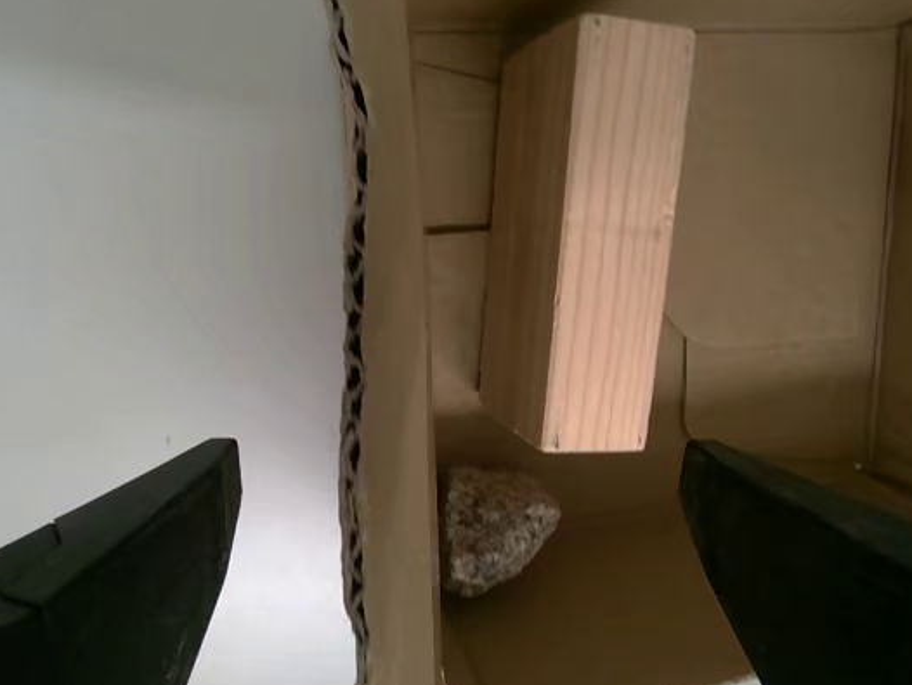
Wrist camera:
Which way, left or right, should the wooden block at x=595, y=94 be pushed, as seen from the camera, to bring it to the middle of the picture?
a. left b. right
=> a.
If you kept only the pixel columns with index above width / 2, would the wooden block at x=595, y=94 still be visible?
a. yes b. no
=> a.
